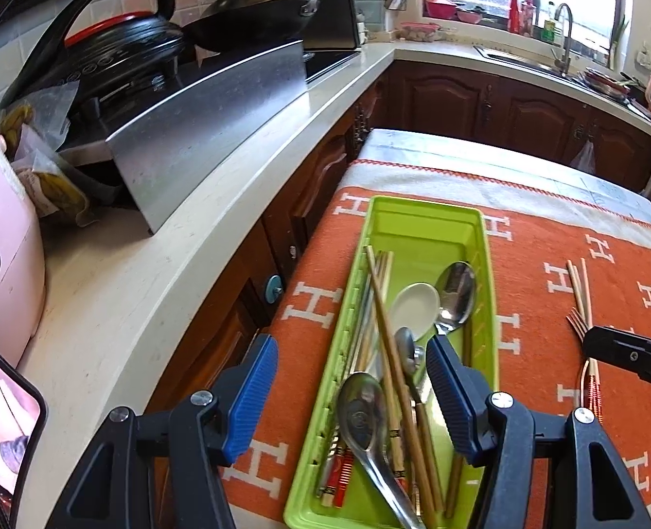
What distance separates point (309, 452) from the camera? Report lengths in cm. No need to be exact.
16 cm
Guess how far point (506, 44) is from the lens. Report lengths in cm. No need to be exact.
92 cm
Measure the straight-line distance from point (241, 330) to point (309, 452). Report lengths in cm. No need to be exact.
20 cm
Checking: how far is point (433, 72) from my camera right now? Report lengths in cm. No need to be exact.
78 cm
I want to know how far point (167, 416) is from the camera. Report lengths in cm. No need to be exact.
7 cm
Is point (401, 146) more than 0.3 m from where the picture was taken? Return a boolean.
true
